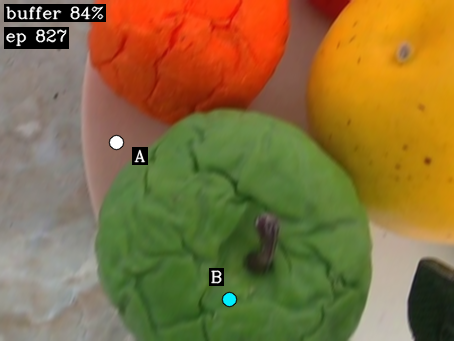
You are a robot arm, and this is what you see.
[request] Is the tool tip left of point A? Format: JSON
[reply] {"value": false}
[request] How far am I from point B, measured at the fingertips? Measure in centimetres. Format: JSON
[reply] {"value_cm": 0.7}
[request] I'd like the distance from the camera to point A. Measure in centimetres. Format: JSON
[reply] {"value_cm": 15.6}
